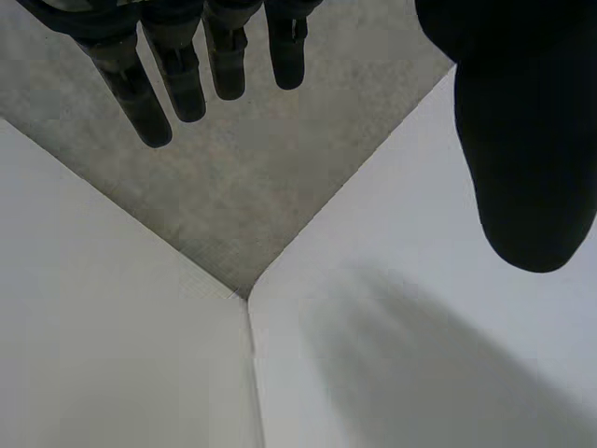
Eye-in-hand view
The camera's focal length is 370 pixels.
1. What depth does the camera see the spot at pixel (159, 203) at?
A) 1.00 m
B) 0.54 m
B)
2. What depth does the camera see the spot at pixel (303, 296) at?
A) 0.24 m
B) 0.45 m
B)
3. What depth does the camera see the spot at pixel (53, 166) at?
A) 0.24 m
B) 0.50 m
C) 0.35 m
B)
4. What depth does the camera see the spot at pixel (425, 189) at?
A) 0.21 m
B) 0.10 m
C) 0.45 m
D) 0.95 m
C)
